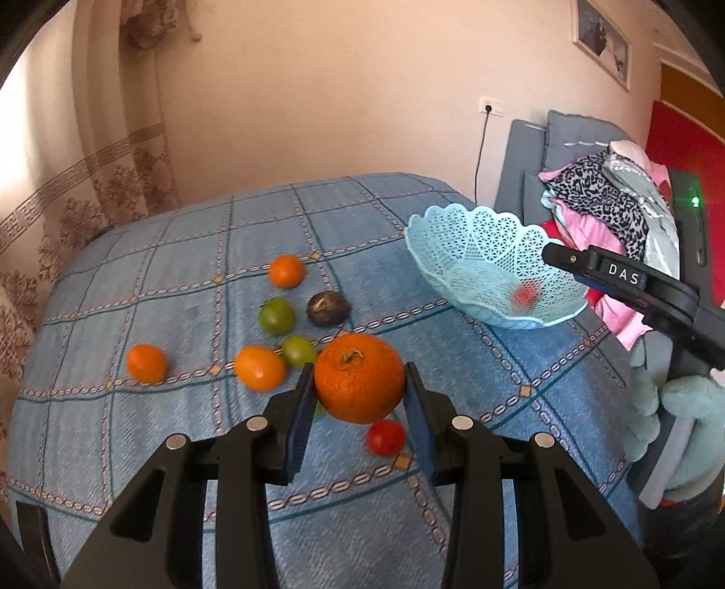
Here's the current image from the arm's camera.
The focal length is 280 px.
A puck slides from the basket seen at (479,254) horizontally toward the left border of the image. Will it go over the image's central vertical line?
yes
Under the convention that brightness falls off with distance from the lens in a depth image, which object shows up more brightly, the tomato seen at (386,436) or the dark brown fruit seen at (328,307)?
the tomato
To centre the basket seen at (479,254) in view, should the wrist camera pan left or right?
right
